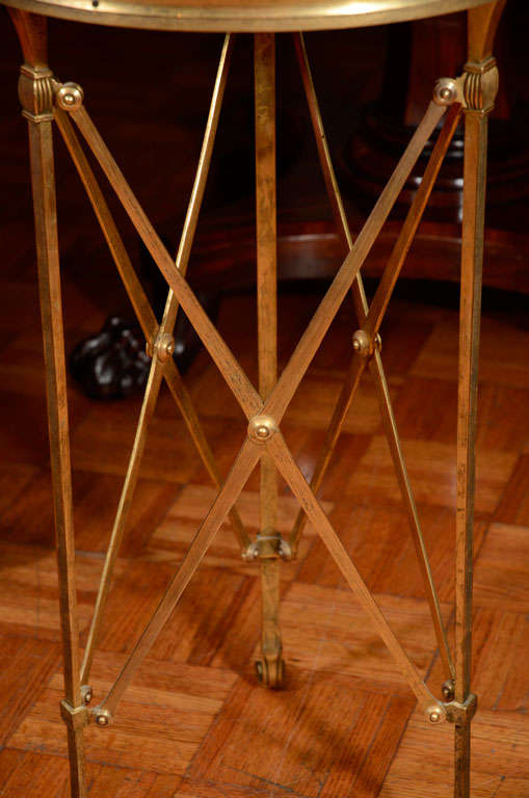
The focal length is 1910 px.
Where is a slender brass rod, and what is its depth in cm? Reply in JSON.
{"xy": [59, 426], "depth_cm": 154.6}
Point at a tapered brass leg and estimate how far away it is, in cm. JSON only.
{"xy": [265, 350], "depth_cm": 170.3}
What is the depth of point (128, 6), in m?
1.373
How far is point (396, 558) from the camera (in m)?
2.072
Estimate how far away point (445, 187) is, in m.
2.466
